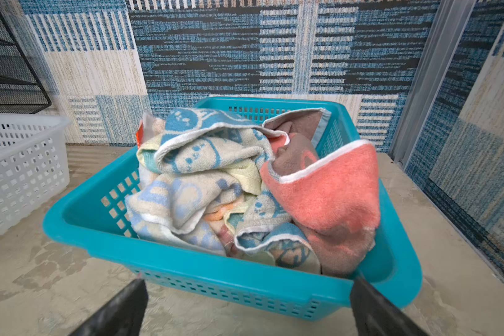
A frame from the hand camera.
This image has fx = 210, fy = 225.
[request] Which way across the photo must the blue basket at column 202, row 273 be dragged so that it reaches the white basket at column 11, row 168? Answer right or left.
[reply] Left.
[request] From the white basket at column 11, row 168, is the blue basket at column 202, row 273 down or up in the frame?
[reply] Down.
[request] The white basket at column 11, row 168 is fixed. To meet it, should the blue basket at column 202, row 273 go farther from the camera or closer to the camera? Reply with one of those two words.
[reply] Farther.
